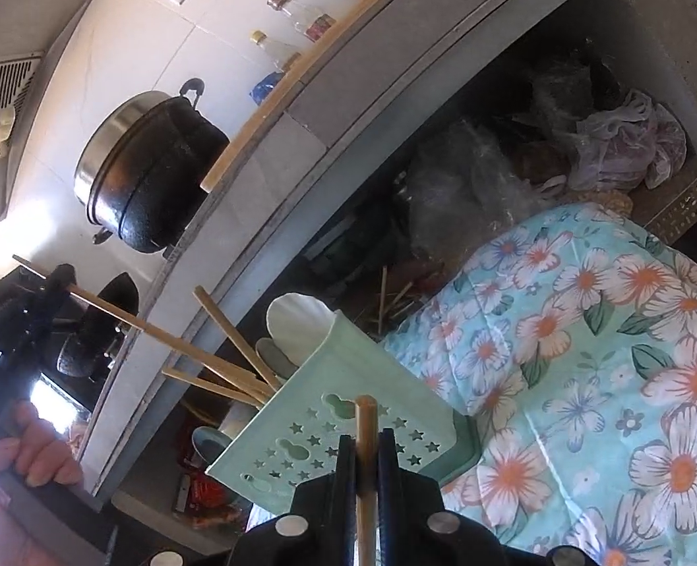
### Check whether the distance from the camera to pixel (36, 352) exceeds 50 cm. (Y/N)
N

### How far into the scene is pixel (155, 230), counting from the camera, in centimeters?
Around 62 cm.

### Find the distance between pixel (306, 454) and the camera. Measure in centimeters.
28 cm or so.

### Of the two, pixel (637, 65) and pixel (275, 381), which is closest to the camera?
Pixel (275, 381).

